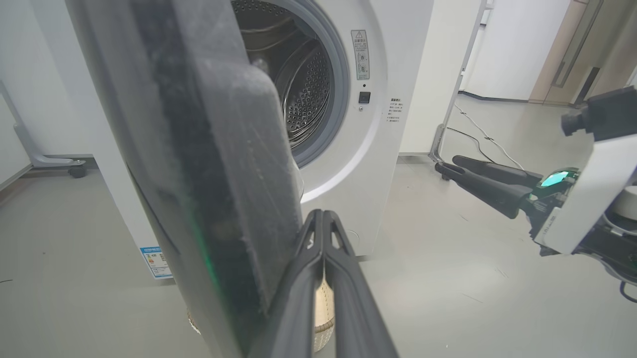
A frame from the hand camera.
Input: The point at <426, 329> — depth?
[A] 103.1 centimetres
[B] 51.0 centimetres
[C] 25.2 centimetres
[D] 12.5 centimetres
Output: B
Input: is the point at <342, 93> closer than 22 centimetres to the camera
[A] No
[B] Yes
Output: A
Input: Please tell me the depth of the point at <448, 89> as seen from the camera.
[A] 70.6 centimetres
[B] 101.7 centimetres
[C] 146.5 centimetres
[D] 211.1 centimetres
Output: B
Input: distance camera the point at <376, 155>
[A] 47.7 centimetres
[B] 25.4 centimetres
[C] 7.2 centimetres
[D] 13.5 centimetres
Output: A
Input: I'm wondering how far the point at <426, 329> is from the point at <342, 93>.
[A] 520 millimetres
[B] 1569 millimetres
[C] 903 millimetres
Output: A
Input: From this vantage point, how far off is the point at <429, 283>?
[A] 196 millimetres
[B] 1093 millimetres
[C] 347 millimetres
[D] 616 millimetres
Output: D
